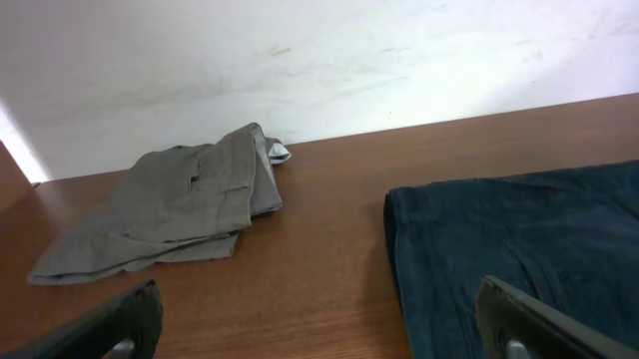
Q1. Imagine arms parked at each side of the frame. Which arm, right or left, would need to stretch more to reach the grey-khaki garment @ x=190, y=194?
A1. Right

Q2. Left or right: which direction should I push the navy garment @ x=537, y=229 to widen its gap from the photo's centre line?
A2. Right

